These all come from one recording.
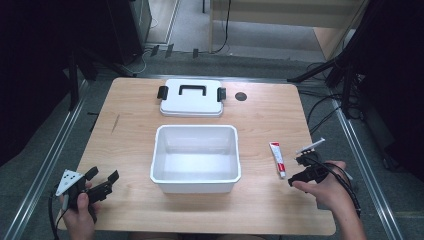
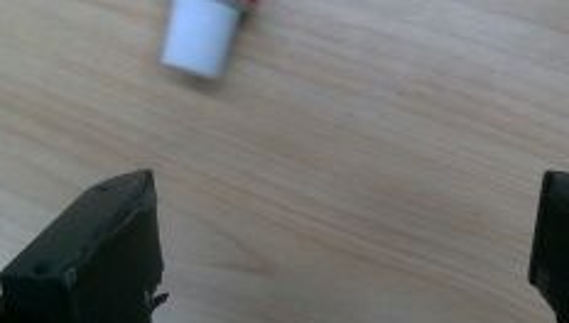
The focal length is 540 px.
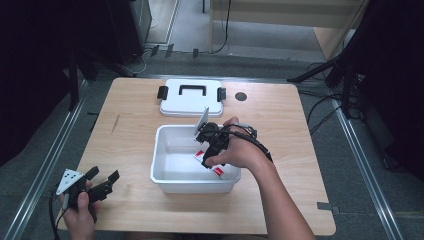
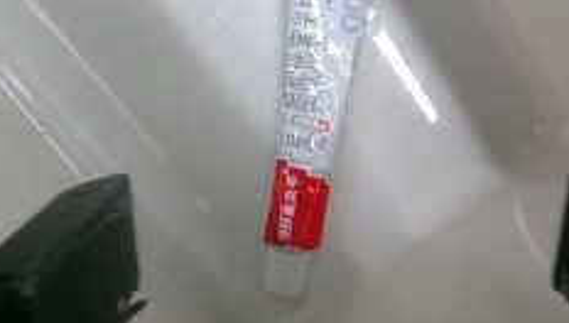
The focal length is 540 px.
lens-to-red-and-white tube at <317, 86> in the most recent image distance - 18.6 cm
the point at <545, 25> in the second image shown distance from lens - 13.4 cm
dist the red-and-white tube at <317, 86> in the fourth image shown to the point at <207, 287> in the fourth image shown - 8.6 cm
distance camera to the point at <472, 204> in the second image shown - 13.9 cm
